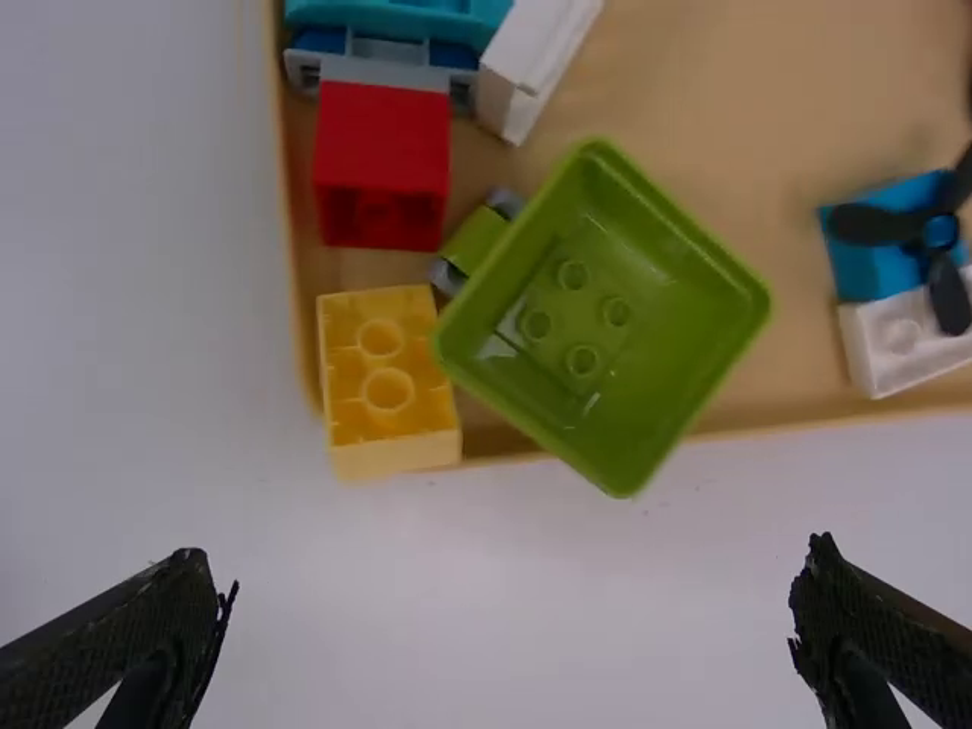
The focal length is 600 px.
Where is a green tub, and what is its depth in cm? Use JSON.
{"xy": [600, 319], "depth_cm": 16.5}
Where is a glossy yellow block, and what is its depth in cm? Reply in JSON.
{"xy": [391, 366], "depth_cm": 15.3}
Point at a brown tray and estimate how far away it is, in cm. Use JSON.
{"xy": [790, 91], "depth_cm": 19.0}
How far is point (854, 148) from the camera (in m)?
0.196
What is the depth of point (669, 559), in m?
0.205
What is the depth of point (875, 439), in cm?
21.5
